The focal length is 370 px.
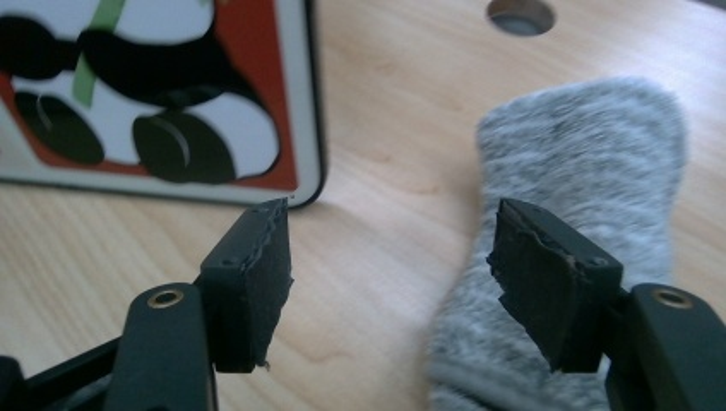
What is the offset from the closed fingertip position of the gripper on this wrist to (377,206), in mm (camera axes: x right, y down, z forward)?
(0, -8, 89)

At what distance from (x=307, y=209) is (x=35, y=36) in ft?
0.45

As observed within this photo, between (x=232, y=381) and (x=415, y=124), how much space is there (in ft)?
0.55

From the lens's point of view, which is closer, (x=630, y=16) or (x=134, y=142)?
(x=134, y=142)

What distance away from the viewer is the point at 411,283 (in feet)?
0.59

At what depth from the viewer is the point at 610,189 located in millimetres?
129

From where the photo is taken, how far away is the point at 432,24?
26.9 centimetres

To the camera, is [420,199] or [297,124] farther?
[420,199]

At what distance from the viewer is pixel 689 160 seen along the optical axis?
0.20m

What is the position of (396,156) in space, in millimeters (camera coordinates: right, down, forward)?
(20, -29, 216)

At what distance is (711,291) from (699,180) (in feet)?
0.21

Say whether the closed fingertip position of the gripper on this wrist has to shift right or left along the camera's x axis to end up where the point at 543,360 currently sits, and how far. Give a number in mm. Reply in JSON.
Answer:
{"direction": "right", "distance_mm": 47}

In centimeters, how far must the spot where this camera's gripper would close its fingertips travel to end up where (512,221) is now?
3.6

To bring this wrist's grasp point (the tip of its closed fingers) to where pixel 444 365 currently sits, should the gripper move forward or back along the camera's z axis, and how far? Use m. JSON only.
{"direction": "forward", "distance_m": 0.019}

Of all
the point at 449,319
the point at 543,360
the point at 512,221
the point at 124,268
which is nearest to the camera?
the point at 512,221

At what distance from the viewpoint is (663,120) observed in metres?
0.14

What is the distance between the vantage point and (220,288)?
66 millimetres

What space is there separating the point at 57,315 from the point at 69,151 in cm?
8.3

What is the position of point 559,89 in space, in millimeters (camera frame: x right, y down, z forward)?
(86, -50, 159)

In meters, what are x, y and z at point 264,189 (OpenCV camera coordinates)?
(-0.049, -0.009, 0.189)

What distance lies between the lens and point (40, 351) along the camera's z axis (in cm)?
17.3

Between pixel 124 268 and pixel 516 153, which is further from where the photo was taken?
pixel 124 268

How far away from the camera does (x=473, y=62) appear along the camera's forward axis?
0.25 metres

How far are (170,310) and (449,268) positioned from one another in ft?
0.47

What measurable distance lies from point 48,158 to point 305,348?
0.17 metres

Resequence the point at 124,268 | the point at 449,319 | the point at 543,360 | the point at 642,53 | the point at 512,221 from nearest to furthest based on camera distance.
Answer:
1. the point at 512,221
2. the point at 543,360
3. the point at 449,319
4. the point at 124,268
5. the point at 642,53

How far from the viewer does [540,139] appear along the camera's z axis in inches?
6.34
